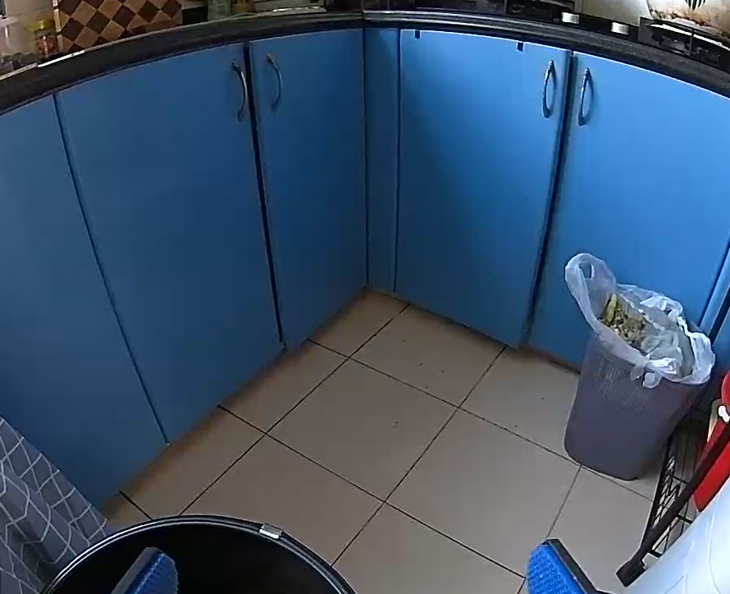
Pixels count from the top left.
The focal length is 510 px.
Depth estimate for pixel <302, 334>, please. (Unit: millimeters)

1225 mm, roughly.

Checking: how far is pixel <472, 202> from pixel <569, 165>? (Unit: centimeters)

I get 24.7 cm.

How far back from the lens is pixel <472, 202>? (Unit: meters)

It's 1.113 m away.

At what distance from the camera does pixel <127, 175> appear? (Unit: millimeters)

Somewhere near 703 mm.

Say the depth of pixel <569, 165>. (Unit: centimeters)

Approximately 94.0 cm.

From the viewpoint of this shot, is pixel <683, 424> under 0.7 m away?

No.

